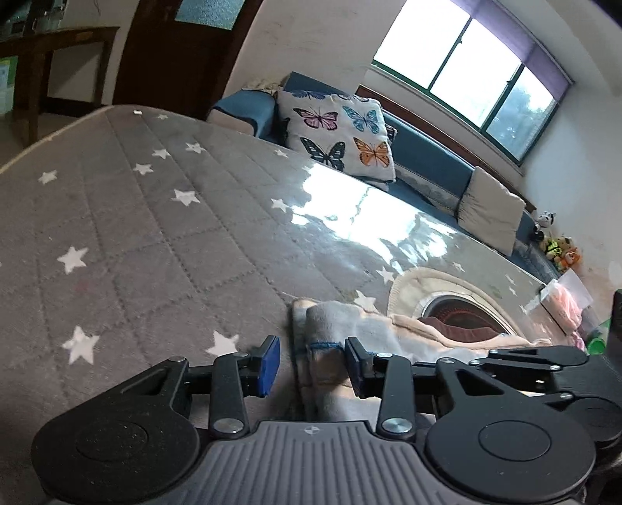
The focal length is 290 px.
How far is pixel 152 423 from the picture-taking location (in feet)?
0.198

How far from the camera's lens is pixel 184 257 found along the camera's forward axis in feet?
0.662

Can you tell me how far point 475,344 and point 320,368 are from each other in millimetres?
209

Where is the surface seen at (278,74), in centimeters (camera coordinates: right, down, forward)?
(-20.1, -120.1, 144.0)

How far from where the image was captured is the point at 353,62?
1395 millimetres

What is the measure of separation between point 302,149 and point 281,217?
1.035 m

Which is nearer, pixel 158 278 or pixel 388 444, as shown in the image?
pixel 388 444

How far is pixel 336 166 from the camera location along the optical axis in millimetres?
1280

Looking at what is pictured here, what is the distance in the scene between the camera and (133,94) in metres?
1.502

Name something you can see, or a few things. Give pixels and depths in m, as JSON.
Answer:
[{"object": "grey star-patterned bed cover", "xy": [136, 232], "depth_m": 0.196}, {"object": "pale blue-and-cream folded garment", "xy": [338, 323], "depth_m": 0.182}, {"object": "butterfly cushion", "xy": [338, 131], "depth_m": 1.261}, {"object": "round cream basket", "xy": [447, 295], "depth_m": 0.328}, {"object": "blue sofa", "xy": [428, 155], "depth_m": 1.621}]

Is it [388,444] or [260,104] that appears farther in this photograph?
[260,104]

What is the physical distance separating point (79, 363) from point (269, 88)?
1.548m

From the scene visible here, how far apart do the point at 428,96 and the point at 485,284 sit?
2261 mm

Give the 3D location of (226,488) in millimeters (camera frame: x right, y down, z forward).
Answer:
(-18, 44, 46)

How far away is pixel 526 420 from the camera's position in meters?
0.052

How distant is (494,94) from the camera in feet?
6.308

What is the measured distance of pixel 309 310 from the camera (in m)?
0.190

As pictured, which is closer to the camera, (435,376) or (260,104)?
(435,376)
